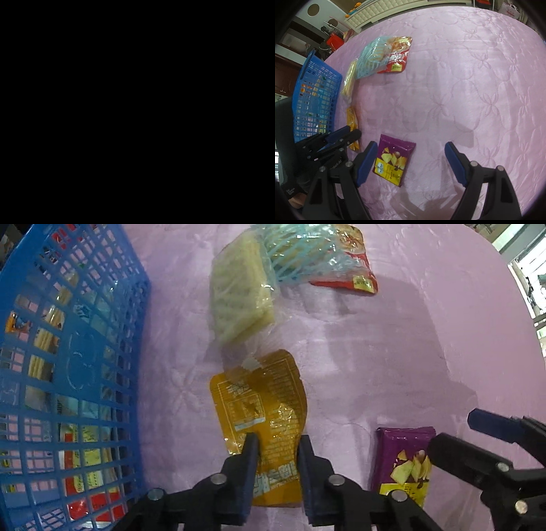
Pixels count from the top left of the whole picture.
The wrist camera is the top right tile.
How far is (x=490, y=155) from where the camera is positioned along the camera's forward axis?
0.099 metres

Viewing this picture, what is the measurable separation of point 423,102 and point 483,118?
0.085 metres

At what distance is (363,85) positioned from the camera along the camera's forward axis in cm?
19.0

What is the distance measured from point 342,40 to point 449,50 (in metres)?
2.046

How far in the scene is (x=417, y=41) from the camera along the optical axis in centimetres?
16.5

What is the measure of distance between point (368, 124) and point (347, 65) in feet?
0.689

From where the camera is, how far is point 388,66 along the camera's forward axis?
16.9 cm

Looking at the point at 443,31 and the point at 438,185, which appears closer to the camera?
the point at 438,185

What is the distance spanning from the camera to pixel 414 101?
0.483 ft

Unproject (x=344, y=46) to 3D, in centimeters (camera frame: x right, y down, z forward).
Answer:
(-27.0, -27.9, 28.7)

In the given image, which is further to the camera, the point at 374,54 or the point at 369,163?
the point at 374,54

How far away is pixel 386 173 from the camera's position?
0.136 metres

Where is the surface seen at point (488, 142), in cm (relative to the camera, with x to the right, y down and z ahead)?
(10.0, 3.6, 10.3)

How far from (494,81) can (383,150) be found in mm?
195

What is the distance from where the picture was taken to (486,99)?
0.112 m

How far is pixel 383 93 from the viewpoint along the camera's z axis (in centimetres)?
16.9

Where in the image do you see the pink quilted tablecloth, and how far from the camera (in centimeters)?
[469,85], 12.3 centimeters

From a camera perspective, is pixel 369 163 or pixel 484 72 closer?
pixel 369 163

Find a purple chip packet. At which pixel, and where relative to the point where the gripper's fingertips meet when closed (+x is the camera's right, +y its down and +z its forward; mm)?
(392, 160), offset (-26, 29, 6)
